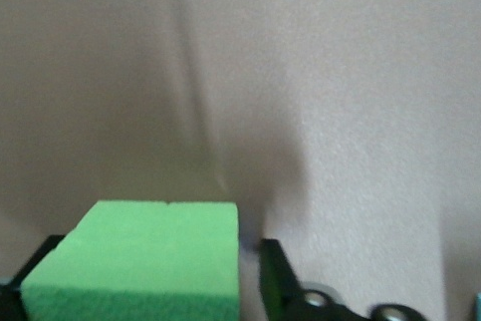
(1) Give the straight-line distance between the green block @ (145, 273) and the tool tip.
Solution: 6.2 cm.
